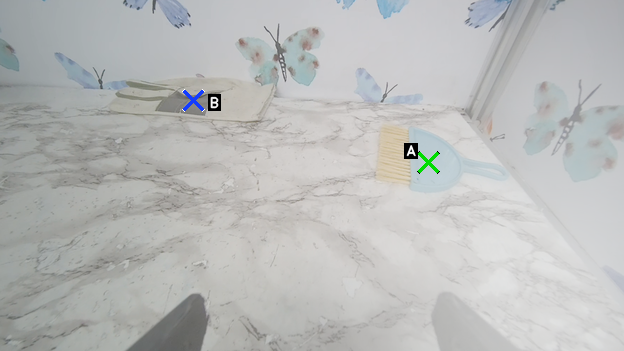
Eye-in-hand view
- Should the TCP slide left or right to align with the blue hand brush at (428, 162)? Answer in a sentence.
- With the gripper as reference, the blue hand brush at (428, 162) sits to the right.
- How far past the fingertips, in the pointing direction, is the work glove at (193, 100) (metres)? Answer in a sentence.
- In the gripper's forward direction, the gap from the tips to the work glove at (193, 100) measures 0.345 metres.
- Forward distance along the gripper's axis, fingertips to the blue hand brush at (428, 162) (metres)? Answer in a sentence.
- Looking down the gripper's axis, the fingertips are behind the blue hand brush at (428, 162) by 0.219 metres.
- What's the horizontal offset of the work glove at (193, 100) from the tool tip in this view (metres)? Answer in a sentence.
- I need to move sideways to line up with the work glove at (193, 100), and the move is 0.207 metres to the left.
